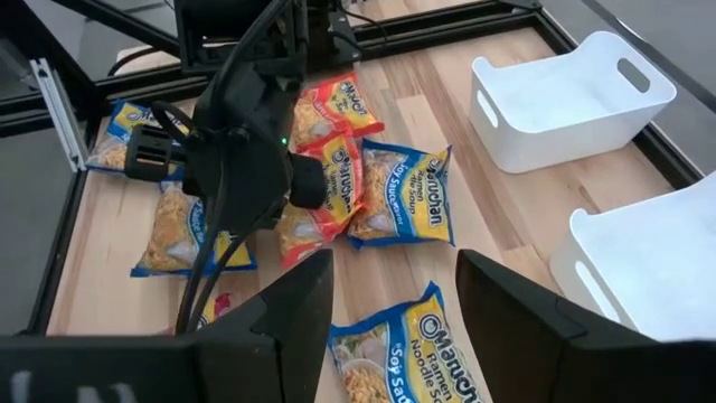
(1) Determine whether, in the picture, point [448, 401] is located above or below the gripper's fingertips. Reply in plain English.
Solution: In the picture, point [448, 401] is below the gripper's fingertips.
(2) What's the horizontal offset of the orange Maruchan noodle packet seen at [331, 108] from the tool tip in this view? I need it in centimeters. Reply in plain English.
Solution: Roughly 5.3 centimeters to the left.
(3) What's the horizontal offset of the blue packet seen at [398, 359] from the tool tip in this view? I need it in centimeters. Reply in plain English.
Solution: Roughly 1.9 centimeters to the right.
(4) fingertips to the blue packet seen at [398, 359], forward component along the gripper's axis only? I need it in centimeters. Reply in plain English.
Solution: Still 14.3 centimeters.
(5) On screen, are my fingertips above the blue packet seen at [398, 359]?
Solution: Yes.
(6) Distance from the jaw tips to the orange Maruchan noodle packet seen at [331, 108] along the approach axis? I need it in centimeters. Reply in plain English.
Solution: 40.2 centimeters along the approach axis.
